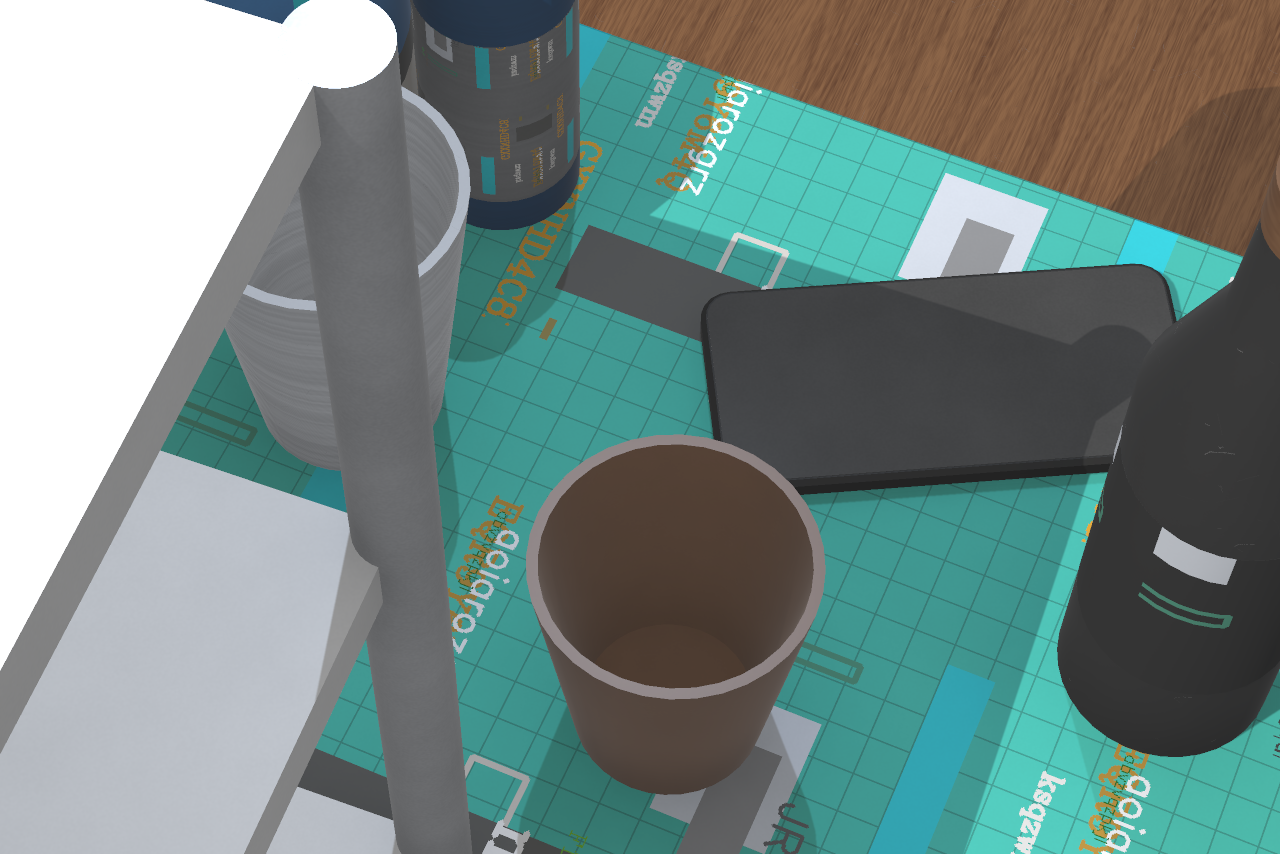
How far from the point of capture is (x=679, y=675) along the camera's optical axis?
808 millimetres

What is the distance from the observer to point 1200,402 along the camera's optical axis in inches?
26.57

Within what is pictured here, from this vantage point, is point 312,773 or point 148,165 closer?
point 148,165

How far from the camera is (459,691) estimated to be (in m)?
0.809

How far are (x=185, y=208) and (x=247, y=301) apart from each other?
0.294 m

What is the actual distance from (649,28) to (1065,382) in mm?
1296

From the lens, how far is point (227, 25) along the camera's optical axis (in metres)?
0.482

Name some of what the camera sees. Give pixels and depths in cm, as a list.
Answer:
- cup (673, 604): 80.9 cm

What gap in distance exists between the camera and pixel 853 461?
83.9 centimetres

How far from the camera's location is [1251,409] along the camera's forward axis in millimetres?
666

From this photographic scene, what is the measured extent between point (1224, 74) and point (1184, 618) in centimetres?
142.8

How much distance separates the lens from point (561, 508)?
748 mm

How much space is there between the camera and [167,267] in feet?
1.501

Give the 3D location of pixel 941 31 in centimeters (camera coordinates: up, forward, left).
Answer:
(28.8, 211.7, -22.0)

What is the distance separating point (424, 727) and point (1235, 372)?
0.207 meters

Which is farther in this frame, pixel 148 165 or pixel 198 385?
pixel 198 385

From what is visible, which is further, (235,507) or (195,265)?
(235,507)

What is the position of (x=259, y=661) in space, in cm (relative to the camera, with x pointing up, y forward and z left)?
(-4.9, 60.9, 8.0)
